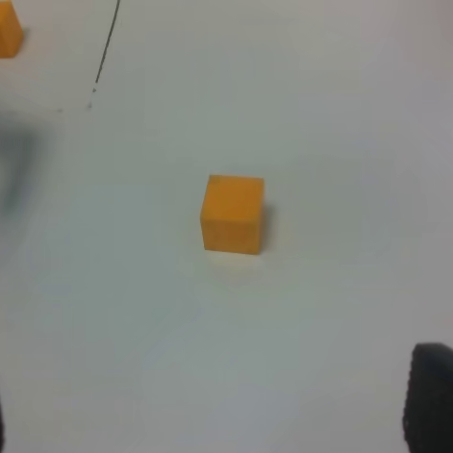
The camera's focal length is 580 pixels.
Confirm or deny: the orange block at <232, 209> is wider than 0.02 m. yes
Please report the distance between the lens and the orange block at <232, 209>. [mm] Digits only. 396
